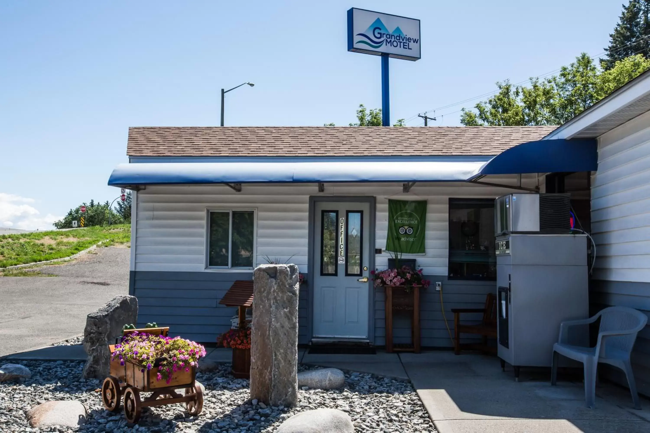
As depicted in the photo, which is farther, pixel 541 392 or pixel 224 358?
pixel 224 358

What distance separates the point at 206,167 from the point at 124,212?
42543 mm

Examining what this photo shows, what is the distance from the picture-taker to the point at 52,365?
743cm

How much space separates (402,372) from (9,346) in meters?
6.00

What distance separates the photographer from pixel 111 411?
527 cm

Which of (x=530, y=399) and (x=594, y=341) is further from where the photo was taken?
(x=594, y=341)

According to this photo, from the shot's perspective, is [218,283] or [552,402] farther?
[218,283]

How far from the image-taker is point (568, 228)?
261 inches

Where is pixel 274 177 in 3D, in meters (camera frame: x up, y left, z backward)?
(0.52, 0.67, -7.71)

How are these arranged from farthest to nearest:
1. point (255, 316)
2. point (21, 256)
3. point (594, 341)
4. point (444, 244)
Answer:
1. point (21, 256)
2. point (444, 244)
3. point (594, 341)
4. point (255, 316)

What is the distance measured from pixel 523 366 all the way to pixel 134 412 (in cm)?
412

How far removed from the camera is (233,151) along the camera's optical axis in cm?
893

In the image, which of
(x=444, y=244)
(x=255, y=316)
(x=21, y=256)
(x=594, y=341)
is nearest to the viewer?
(x=255, y=316)

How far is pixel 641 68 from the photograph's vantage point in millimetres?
23797

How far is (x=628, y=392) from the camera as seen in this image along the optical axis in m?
5.93

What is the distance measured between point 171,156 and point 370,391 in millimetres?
4810

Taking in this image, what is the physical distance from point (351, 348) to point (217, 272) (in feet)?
7.60

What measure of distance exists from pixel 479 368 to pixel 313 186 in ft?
11.6

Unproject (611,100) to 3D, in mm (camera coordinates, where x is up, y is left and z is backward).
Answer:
(1120, -2762, -5547)

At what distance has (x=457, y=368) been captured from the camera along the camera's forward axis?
7.22m

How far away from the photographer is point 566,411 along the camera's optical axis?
5.23 metres

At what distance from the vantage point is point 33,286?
17.0 metres

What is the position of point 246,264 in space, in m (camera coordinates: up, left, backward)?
(-0.74, 1.21, -8.89)
